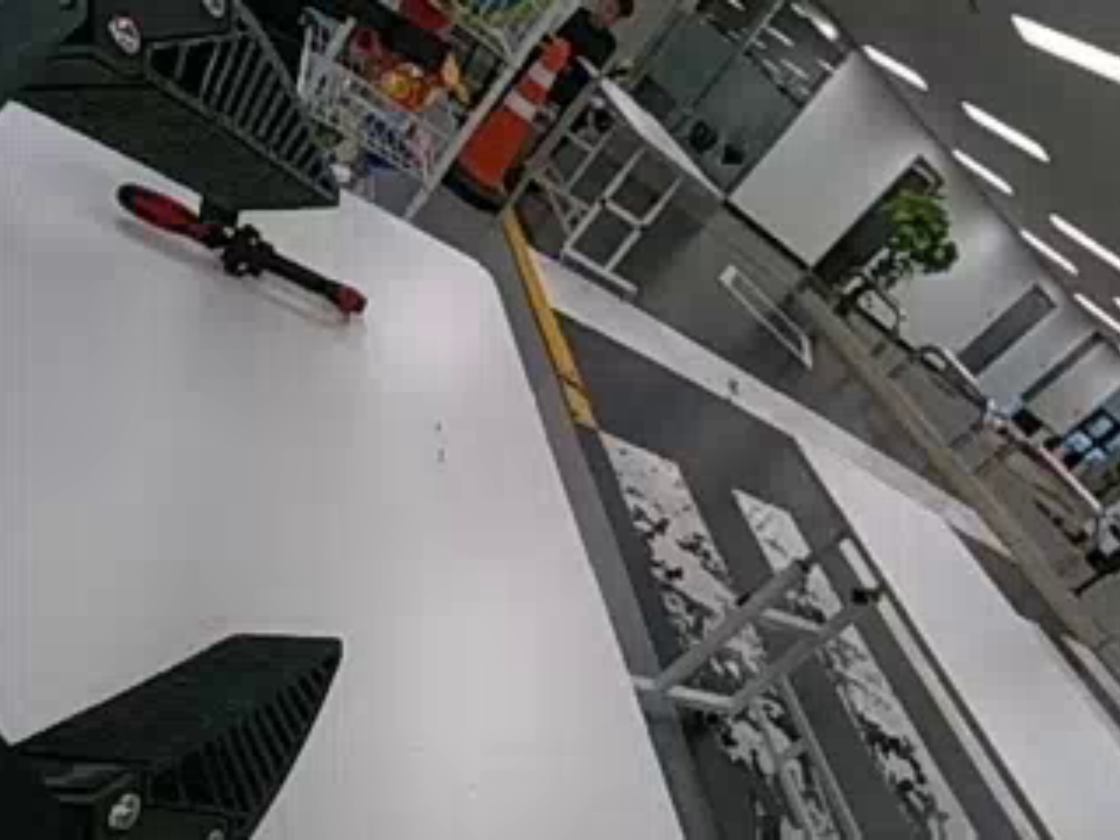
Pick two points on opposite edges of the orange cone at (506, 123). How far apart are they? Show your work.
True span: about 59.9 cm
Endpoints: (477, 186), (537, 60)
Span in the image = sqrt((537 - 477)^2 + (186 - 60)^2) = 140 px
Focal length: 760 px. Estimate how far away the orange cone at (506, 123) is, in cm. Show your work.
Distance from the camera = focal length * true span / span in the image = 760 * 59.9 / 140 = 325.2 cm
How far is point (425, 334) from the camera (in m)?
0.773
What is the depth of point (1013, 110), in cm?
614.9
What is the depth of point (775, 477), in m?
3.562
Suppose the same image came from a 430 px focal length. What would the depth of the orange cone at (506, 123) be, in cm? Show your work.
Distance from the camera = focal length * true span / span in the image = 430 * 59.9 / 140 = 184.0 cm
